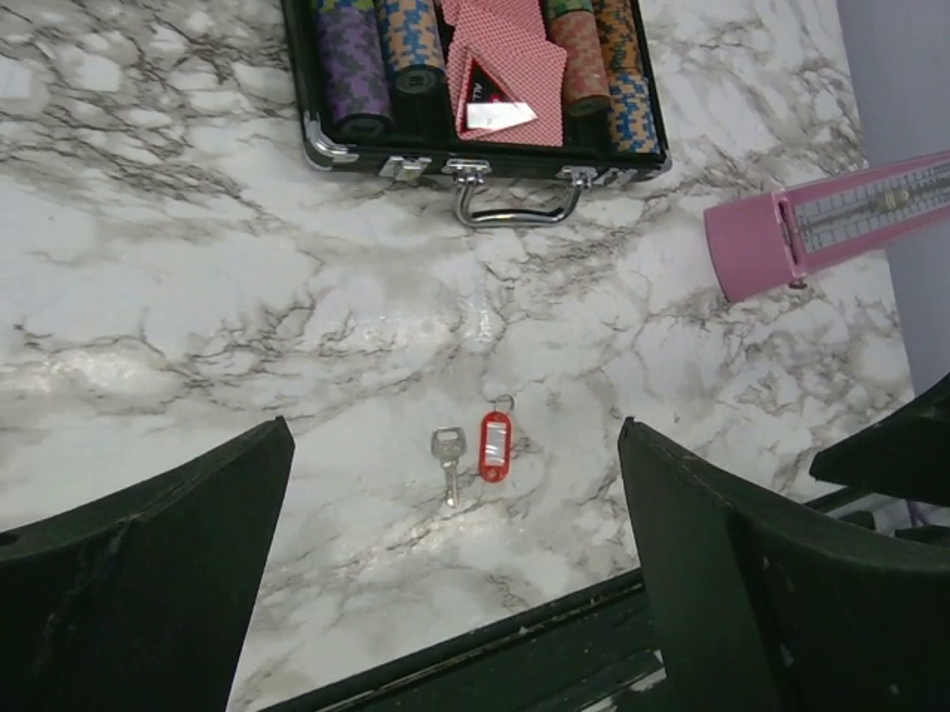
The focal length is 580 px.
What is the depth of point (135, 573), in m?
0.084
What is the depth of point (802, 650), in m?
0.067
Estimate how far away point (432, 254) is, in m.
0.404
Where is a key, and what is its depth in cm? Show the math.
Pixel: (447, 438)
Opposite edges: (448, 427), (448, 505)
Apparent size = 505 - 427 = 78 px
True size ≈ 5.1 cm
Depth = focal length · true size / apparent size = 580 · 5.1 / 78 = 37.9 cm
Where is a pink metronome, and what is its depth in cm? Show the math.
Pixel: (769, 238)
Opposite edges: (824, 179), (843, 260)
Apparent size = √((843 - 824)² + (260 - 179)²) = 83 px
True size ≈ 6.9 cm
Depth = focal length · true size / apparent size = 580 · 6.9 / 83 = 48.2 cm
